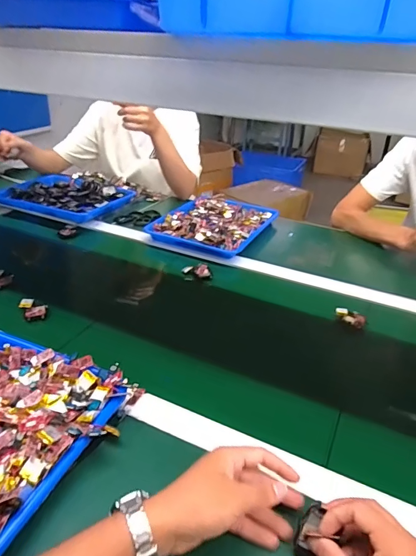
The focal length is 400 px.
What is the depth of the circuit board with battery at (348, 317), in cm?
71.3
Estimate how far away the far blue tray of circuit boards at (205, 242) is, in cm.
104.0
